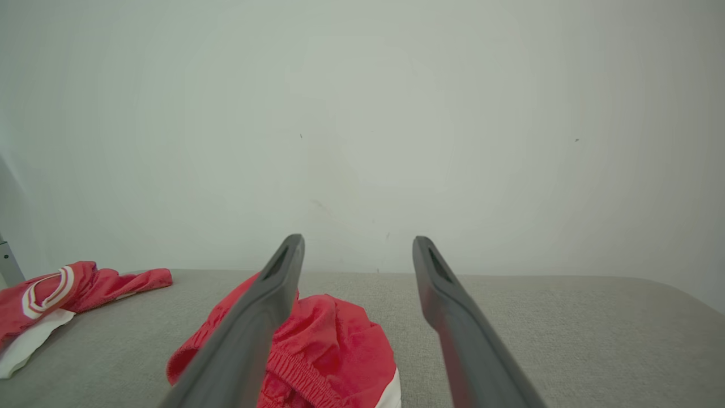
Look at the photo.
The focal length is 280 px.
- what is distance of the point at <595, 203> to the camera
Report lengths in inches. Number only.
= 20.8
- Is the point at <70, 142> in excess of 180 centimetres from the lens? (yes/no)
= No
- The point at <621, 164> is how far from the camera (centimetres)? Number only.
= 49.9
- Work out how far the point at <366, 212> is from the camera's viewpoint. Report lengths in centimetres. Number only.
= 62.6
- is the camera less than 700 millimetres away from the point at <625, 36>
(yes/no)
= Yes
